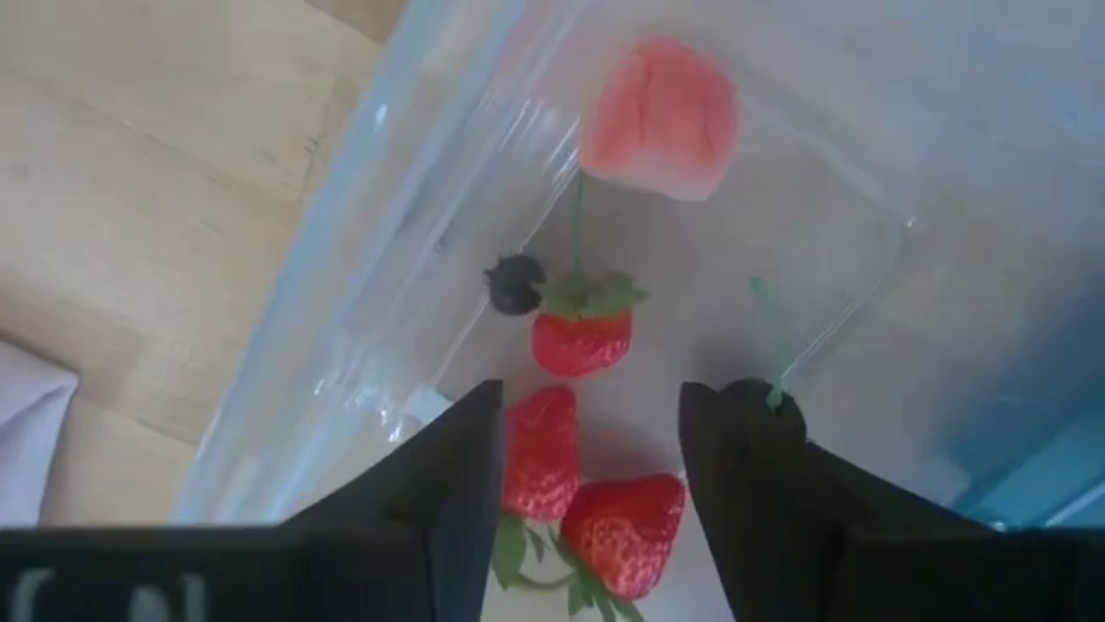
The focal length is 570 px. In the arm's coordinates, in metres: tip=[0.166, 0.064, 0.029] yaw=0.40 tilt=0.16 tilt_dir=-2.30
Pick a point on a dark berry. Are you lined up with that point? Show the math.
Dark berry: pixel (515, 273)
Spot straight below the gripper: (615, 330)
Gap right in the image ≈ -0.027 m
Gap up in the image ≈ 0.009 m
Image right, in the arm's axes = (cos(yaw), sin(yaw)) = (cos(0.40), sin(0.40)) = (0.921, 0.389)
Image up, in the arm's axes = (-sin(yaw), cos(yaw)) = (-0.389, 0.921)
Move = gap right × image right + gap up × image up = -0.027 × (0.921, 0.389) + 0.009 × (-0.389, 0.921) = (-0.028, -0.002) m
Target = tip + move = (0.166, 0.064) + (-0.028, -0.002) = (0.138, 0.062) m
Distance to move = √((-0.028)² + (-0.002)²) = 0.028 m
Lined up (within 0.02 m)? 0.028 ≥ 0.02, so no
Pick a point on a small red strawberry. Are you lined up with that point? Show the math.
Small red strawberry: pixel (618, 526)
Spot straight below the gripper: (615, 330)
Gap right in the image ≈ 0.004 m
Gap up in the image ≈ -0.050 m
Image right, in the arm's axes = (cos(yaw), sin(yaw)) = (cos(0.40), sin(0.40)) = (0.921, 0.389)
Image up, in the arm's axes = (-sin(yaw), cos(yaw)) = (-0.389, 0.921)
Move = gap right × image right + gap up × image up = 0.004 × (0.921, 0.389) + (-0.050) × (-0.389, 0.921) = (0.023, -0.044) m
Target = tip + move = (0.166, 0.064) + (0.023, -0.044) = (0.189, 0.020) m
Distance to move = √(0.023² + (-0.044)²) = 0.050 m
Lined up (within 0.02 m)? 0.050 ≥ 0.02, so no
